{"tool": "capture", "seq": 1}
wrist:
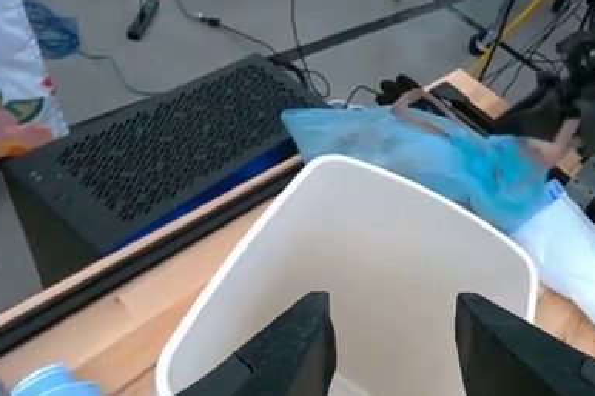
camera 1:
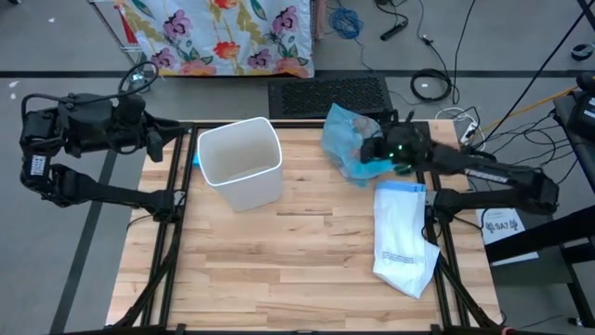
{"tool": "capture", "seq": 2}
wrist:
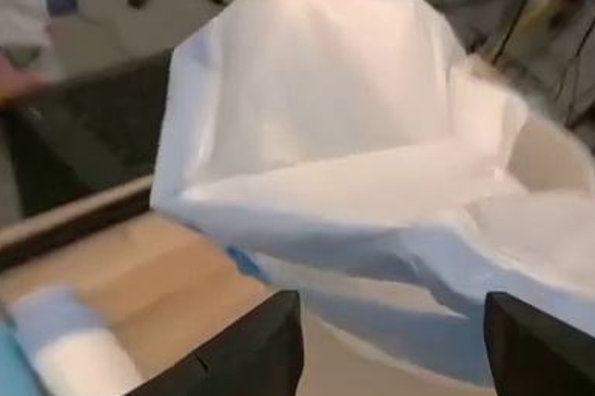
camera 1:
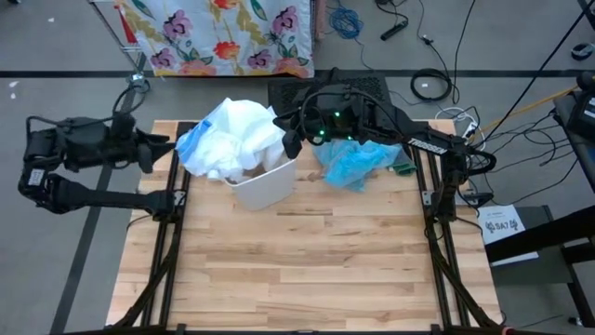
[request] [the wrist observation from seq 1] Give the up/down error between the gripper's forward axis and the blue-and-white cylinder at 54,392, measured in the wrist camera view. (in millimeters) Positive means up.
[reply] -228
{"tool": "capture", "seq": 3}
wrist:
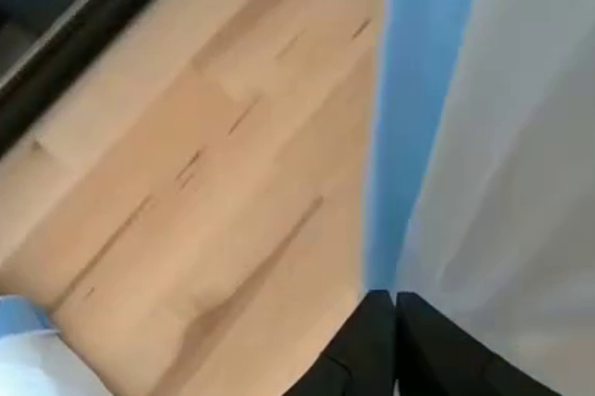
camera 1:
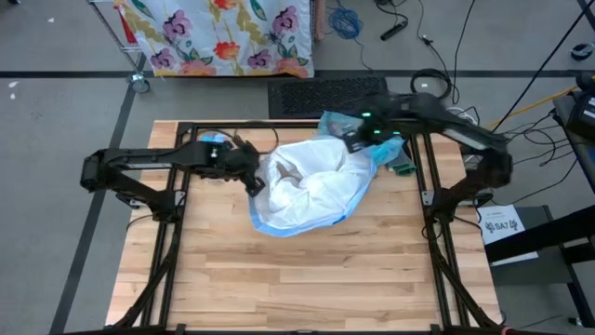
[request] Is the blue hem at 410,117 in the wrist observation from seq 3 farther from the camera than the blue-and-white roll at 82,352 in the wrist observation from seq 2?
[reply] No
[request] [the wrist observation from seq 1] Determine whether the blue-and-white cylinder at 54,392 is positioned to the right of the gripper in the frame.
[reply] No
